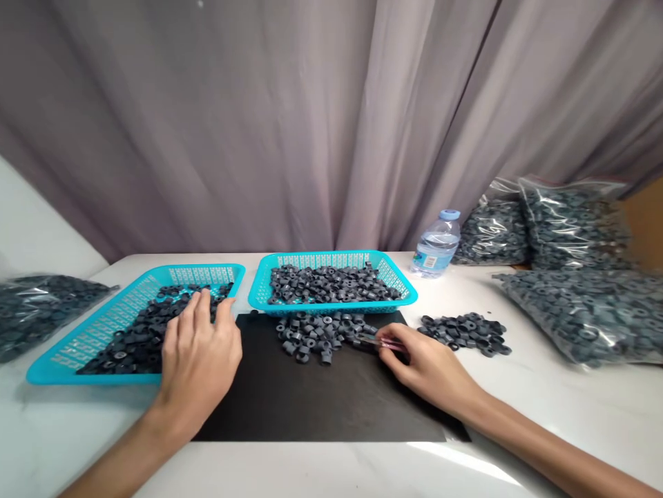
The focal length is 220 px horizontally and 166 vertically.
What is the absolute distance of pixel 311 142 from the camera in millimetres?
417

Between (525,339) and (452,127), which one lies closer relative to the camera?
(525,339)

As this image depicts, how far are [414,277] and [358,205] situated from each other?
24.8 cm

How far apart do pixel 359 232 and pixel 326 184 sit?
18.1 centimetres

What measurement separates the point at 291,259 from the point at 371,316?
0.23 metres

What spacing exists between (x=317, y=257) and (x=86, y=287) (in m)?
0.47

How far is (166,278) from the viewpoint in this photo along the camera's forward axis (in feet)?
1.45

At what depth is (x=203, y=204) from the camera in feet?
1.66

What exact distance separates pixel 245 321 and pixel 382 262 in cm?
32.0

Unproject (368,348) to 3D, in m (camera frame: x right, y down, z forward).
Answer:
(0.054, 0.194, 0.333)

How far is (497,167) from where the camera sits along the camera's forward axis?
485 millimetres

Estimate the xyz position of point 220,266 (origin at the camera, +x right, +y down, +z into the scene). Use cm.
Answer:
(-24.2, 5.1, 45.1)

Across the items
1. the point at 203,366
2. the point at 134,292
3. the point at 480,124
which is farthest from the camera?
the point at 480,124

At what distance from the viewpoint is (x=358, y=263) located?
527 mm

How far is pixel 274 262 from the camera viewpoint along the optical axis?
495mm

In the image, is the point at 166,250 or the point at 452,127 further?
the point at 166,250

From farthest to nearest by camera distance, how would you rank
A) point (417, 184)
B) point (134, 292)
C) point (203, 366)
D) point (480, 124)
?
point (417, 184) > point (480, 124) > point (134, 292) > point (203, 366)

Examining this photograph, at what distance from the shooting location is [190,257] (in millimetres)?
593

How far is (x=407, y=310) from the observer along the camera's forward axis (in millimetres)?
417

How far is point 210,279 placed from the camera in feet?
1.49

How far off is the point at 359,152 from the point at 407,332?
1.329ft

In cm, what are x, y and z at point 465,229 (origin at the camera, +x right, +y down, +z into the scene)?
(31.6, -6.1, 56.9)

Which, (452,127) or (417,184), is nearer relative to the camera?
(452,127)
